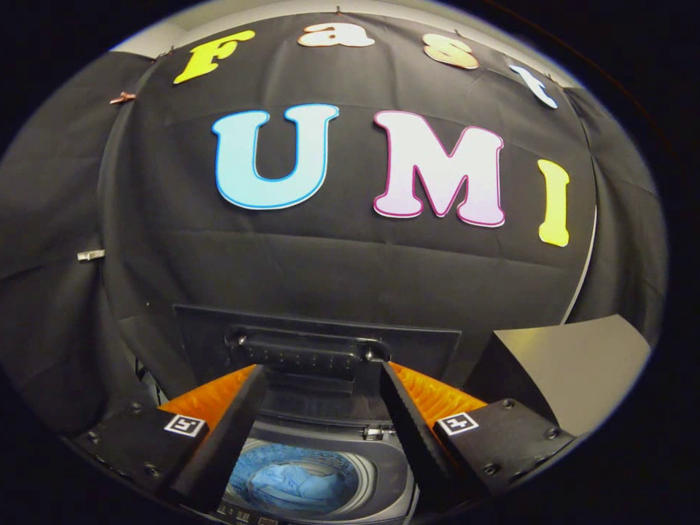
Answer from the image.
Ranking the dark handle bar at (x=305, y=354) and pixel (x=267, y=125) by distance from the camera, which comes out farther?
Answer:
pixel (x=267, y=125)
Need the camera-distance difference: pixel (x=483, y=300) minus the raised lid at (x=319, y=328). Measure in inches.
Answer:
~13.8 inches
what is distance of pixel (x=180, y=402) to the camera
Measure in inches.
Answer:
~2.9 inches
Tell which is farther away: pixel (x=469, y=356) or pixel (x=504, y=243).
Answer:
pixel (x=469, y=356)
Determine the distance from the dark handle bar at (x=305, y=354) to the raised lid at (x=319, y=328). Measure in inches.
Answer:
~1.5 inches
From where this photo was taken, how far away is pixel (x=125, y=248)? Measure in inches.
Answer:
~20.8 inches
